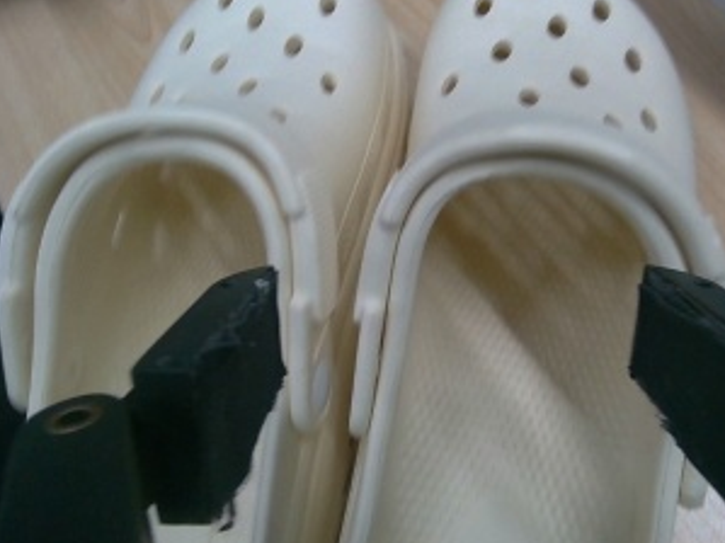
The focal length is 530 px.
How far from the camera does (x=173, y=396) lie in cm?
6.7

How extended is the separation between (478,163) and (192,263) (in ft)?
0.431

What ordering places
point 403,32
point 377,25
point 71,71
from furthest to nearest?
point 71,71 → point 403,32 → point 377,25

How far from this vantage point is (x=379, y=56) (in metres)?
0.192

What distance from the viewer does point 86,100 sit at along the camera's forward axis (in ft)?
0.932

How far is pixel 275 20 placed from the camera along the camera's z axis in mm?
187

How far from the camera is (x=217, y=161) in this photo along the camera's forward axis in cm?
12.5

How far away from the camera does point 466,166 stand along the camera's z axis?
0.117 meters

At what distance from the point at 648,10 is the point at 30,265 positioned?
272mm

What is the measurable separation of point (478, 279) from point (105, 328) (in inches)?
5.22

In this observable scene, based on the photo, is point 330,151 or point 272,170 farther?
point 330,151

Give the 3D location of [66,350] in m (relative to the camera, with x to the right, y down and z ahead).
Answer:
(-0.087, 0.023, 0.164)

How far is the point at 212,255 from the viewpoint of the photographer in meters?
0.212

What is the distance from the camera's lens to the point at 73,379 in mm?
171

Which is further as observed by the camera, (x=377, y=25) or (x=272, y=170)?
(x=377, y=25)

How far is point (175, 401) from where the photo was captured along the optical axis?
2.65 inches

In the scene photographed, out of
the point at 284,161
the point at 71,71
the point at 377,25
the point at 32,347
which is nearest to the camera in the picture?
the point at 284,161

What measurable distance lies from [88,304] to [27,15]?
23.7 cm

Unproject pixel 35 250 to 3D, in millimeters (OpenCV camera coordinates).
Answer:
(-85, -5, 146)

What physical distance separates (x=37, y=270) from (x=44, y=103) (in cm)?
18.4

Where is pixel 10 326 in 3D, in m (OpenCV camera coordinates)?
(-0.095, 0.015, 0.152)

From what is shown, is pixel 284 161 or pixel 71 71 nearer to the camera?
pixel 284 161

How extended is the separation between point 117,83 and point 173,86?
12.0 cm
